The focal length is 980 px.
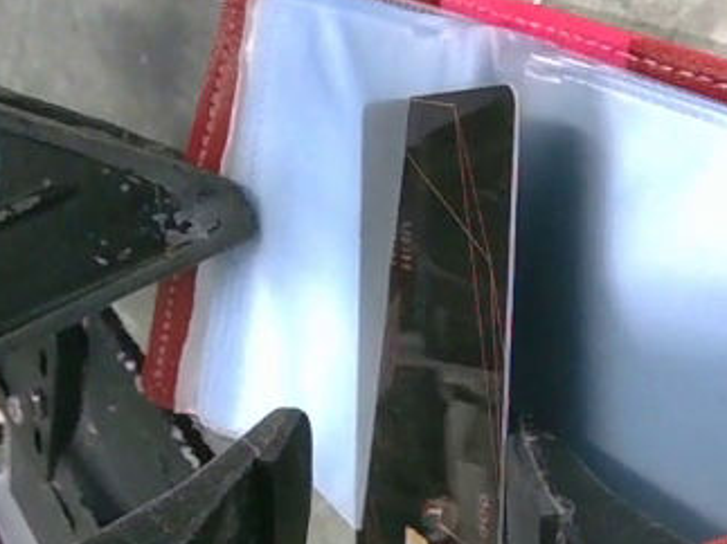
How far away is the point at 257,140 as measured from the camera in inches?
7.98

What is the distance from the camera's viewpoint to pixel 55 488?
0.356 metres

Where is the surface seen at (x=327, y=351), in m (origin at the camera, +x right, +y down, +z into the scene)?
(-0.006, 0.015, 0.188)

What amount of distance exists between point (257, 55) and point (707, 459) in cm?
12.1

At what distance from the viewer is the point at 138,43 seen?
0.264 metres

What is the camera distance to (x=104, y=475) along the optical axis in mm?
326

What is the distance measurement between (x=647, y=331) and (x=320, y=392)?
0.077m

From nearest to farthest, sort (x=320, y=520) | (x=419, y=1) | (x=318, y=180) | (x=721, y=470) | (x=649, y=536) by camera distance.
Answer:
(x=649, y=536) → (x=721, y=470) → (x=419, y=1) → (x=318, y=180) → (x=320, y=520)

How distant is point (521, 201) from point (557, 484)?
0.053m

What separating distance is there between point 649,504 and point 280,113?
0.349 ft

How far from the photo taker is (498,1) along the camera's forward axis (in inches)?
5.99

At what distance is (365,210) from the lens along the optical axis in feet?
0.566

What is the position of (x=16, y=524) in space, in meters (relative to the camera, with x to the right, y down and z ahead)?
(-0.142, 0.104, 0.409)

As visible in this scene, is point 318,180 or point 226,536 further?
point 318,180

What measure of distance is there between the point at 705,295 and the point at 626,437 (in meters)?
0.024

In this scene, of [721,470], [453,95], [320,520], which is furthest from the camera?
[320,520]

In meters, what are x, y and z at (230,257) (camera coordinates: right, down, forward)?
(-0.027, -0.003, 0.207)

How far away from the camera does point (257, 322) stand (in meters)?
0.205

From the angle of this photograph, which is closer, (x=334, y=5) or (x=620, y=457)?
(x=620, y=457)

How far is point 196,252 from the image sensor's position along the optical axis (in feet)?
0.652

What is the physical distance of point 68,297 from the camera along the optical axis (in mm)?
196

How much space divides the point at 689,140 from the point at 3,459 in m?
0.348
